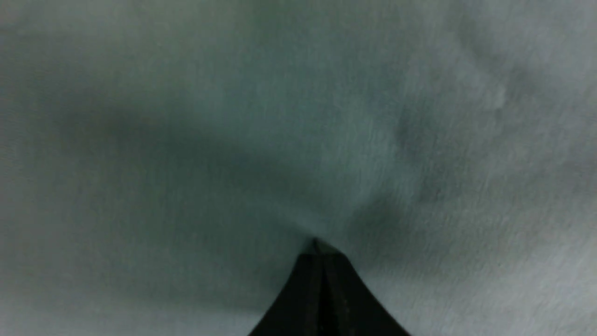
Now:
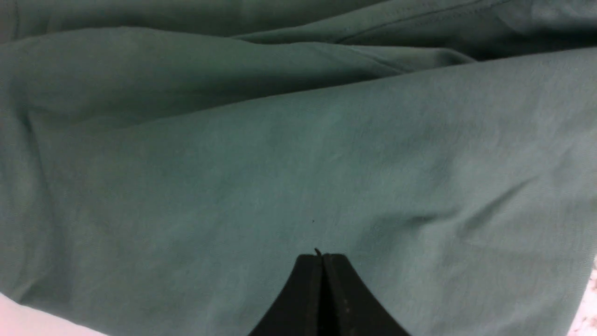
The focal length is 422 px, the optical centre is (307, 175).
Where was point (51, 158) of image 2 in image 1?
out of view
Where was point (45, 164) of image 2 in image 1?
out of view
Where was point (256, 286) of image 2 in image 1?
out of view
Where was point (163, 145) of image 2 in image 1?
out of view
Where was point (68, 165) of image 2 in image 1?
out of view
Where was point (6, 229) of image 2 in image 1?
out of view
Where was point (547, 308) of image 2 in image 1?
out of view
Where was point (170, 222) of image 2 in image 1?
out of view
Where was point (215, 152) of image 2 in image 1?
out of view
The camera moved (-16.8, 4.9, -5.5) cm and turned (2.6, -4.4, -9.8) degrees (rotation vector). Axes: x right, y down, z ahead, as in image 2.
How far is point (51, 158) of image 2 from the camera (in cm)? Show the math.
Same point in image 1: out of view, so can't triangulate
Estimated depth ≈ 22.5 cm
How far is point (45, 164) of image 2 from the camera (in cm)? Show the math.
Same point in image 1: out of view, so can't triangulate
Estimated depth ≈ 22.7 cm
